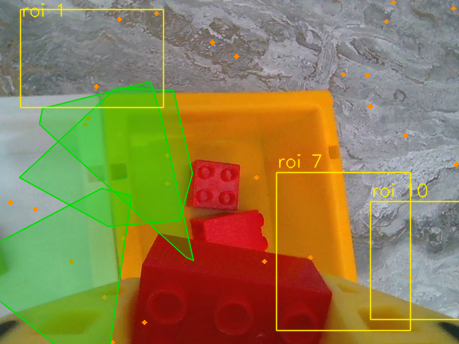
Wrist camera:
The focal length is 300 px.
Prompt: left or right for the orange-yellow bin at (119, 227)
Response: Left

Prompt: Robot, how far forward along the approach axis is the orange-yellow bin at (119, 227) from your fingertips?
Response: ~3.7 centimeters

